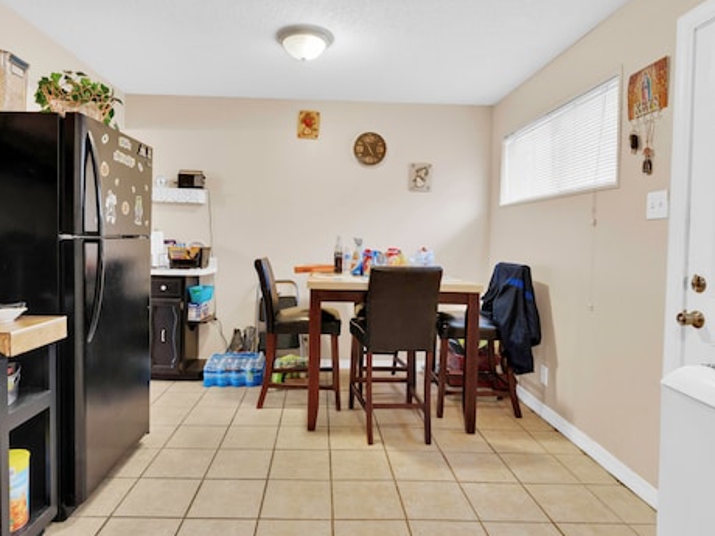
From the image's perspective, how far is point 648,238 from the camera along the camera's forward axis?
87.7 inches

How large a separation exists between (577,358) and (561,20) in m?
1.96

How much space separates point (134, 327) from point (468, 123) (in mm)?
3337

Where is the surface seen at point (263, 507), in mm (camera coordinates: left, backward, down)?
(425, -1993, 1059)

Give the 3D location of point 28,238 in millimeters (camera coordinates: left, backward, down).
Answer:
(1300, -1663, -117)

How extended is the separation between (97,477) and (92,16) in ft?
8.06

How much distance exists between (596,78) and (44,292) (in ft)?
9.99

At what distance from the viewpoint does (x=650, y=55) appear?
2215 mm

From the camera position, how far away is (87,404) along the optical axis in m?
1.83

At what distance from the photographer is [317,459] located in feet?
8.04

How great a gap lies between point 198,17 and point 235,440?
2.47 meters

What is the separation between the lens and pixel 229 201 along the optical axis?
3.97 m

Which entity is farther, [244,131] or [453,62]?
[244,131]

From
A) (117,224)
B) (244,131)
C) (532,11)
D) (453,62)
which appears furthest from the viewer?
(244,131)

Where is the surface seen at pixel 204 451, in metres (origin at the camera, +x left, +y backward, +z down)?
(0.86, -2.47, 1.02)

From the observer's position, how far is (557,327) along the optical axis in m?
3.04

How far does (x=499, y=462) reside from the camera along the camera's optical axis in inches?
100.0

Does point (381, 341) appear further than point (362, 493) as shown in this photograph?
Yes

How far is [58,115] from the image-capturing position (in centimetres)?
163

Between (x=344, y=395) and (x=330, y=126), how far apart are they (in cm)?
234

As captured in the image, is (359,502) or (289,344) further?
(289,344)

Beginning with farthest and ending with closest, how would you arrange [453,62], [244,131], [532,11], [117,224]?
[244,131]
[453,62]
[532,11]
[117,224]

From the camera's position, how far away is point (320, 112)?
4.00 metres
